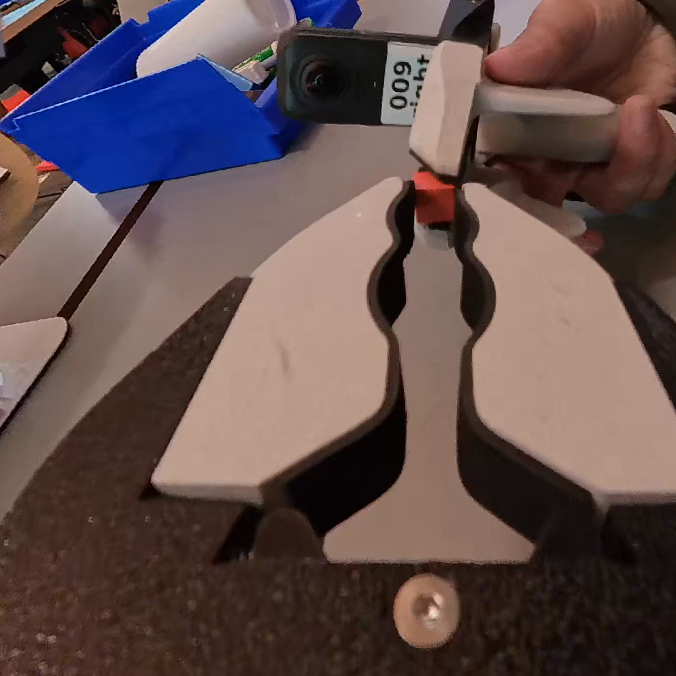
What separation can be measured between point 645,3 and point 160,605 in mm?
266

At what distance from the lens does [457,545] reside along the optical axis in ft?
0.673

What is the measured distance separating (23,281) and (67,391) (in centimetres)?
20.8

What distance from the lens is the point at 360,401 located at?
7.6 centimetres

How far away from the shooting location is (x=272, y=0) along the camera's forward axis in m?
0.499

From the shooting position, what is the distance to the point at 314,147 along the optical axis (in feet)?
1.445

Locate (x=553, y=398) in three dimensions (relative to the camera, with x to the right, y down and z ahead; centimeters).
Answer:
(2.9, 0.7, 7.2)

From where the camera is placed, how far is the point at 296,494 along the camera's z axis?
71 millimetres

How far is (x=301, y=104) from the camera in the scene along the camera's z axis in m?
0.256

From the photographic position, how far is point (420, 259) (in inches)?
11.74

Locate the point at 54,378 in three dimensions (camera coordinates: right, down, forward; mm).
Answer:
(-182, 19, 418)

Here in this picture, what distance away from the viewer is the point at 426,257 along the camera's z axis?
296 millimetres

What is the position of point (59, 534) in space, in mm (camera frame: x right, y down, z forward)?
(-28, 19, 69)

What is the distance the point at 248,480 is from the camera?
0.231 feet
